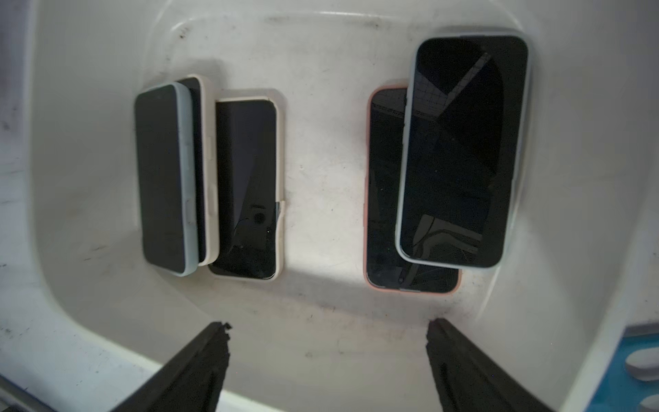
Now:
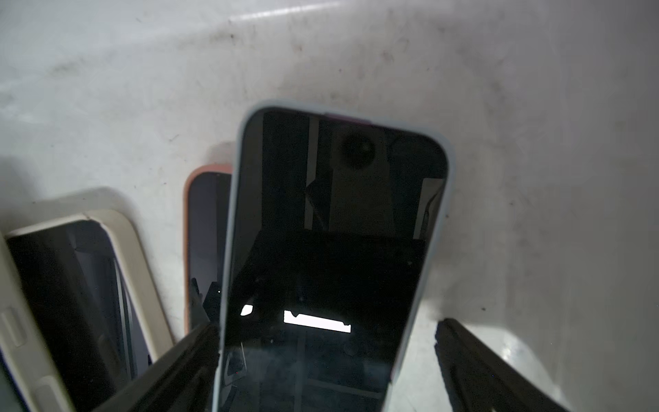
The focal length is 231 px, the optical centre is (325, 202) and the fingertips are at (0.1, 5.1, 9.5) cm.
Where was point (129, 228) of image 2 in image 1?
[281, 115]
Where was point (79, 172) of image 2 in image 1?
[260, 77]
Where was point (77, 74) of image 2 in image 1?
[281, 24]
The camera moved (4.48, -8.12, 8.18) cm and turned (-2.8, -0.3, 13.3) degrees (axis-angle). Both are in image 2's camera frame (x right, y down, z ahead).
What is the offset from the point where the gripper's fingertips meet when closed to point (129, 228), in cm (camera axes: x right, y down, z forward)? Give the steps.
In image 1: (281, 115)
Lens distortion: small
Corrected for the turn = (281, 115) rotated by (2.8, 0.3, -13.3) degrees = (261, 115)
Shift in x = 261 - 129 = 132 px
Pixels from centre = 261 - 325 = -64 px
Depth = (focal length * move right - pixels from centre * move ahead) / shift = (231 * 4.48 - (-64) * 8.18) / 132 = (1034.88 - (-523.52)) / 132 = 1558.4 / 132 = 11.8 cm
Right of the camera = (x - centre x) * depth / focal length = (129 - 325) * 11.8 / 231 = -10.0 cm
Down from the camera = (y - centre y) * depth / focal length = (228 - 202) * 11.8 / 231 = 1.3 cm
From the fingertips = (right, down, depth) - fingertips = (-10.0, 1.3, 11.8) - (0.1, 5.1, 9.5) = (-10.1, -3.8, 2.3) cm
Is that point where the fingertips would close? no
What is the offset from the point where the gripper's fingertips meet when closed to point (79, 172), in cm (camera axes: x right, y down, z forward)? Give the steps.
In image 1: (260, 77)
Lens distortion: small
Corrected for the turn = (260, 77) rotated by (2.8, 0.3, -13.3) degrees = (231, 81)
Shift in x = 231 - 79 = 152 px
Pixels from centre = 231 - 325 = -94 px
Depth = (focal length * move right - pixels from centre * move ahead) / shift = (231 * 4.48 - (-94) * 8.18) / 152 = (1034.88 - (-768.92)) / 152 = 1803.8 / 152 = 11.9 cm
Right of the camera = (x - centre x) * depth / focal length = (79 - 325) * 11.9 / 231 = -12.7 cm
Down from the camera = (y - centre y) * depth / focal length = (172 - 202) * 11.9 / 231 = -1.5 cm
From the fingertips = (right, down, depth) - fingertips = (-12.7, -1.5, 11.9) - (0.1, 5.1, 9.5) = (-12.8, -6.6, 2.4) cm
Is that point where the fingertips would close? no
